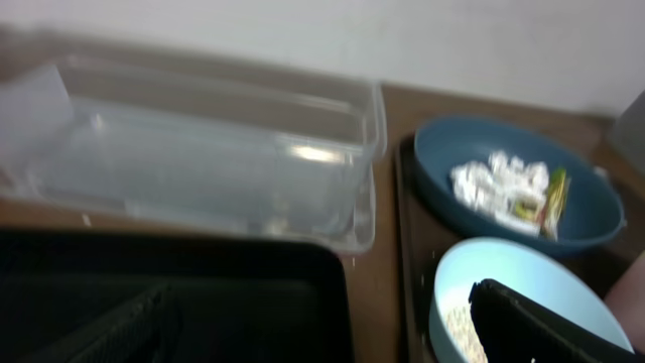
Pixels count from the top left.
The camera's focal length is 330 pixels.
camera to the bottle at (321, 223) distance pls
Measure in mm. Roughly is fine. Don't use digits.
not in view

Locate a black tray with one point.
(202, 292)

